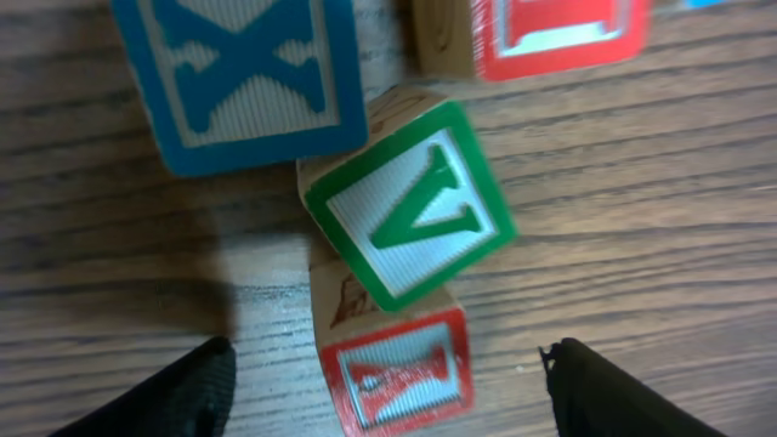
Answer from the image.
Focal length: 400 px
(1) To aim at the whitish wooden cube at <403, 199>, where should the TCP go, across and up or down?
Options: 0.3 cm right, 4.6 cm down | 0.3 cm right, 4.6 cm up
Solution: 0.3 cm right, 4.6 cm up
(2) With depth held fixed, what translation aligns the gripper with the small red-framed wooden cube at <392, 353>? Answer in cm.
Solution: 0.2 cm right, 1.4 cm up
(3) Estimate the camera's range to the whitish wooden cube at <403, 199>.
Options: 13.7 cm | 6.5 cm
Solution: 6.5 cm
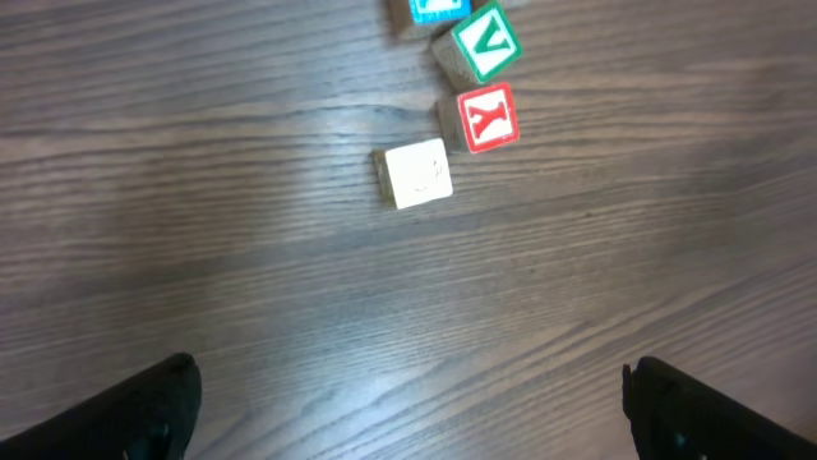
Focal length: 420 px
(4) To aim at the small red-framed wooden cube at <478, 114>, where should the TCP go, across and up or down?
Options: 3.5 cm left, 3.3 cm down | 3.5 cm right, 3.3 cm up | 3.5 cm right, 3.3 cm down | 3.5 cm left, 3.3 cm up
Solution: 3.5 cm right, 3.3 cm up
(5) With depth held fixed, what translation aligns the gripper with the whitish wooden cube at <412, 165>? Answer in cm.
Solution: 0.2 cm right, 1.1 cm up
(6) Estimate the camera's range to the small red-framed wooden cube at <478, 114>.
Options: 10.0 cm | 21.0 cm
Solution: 21.0 cm
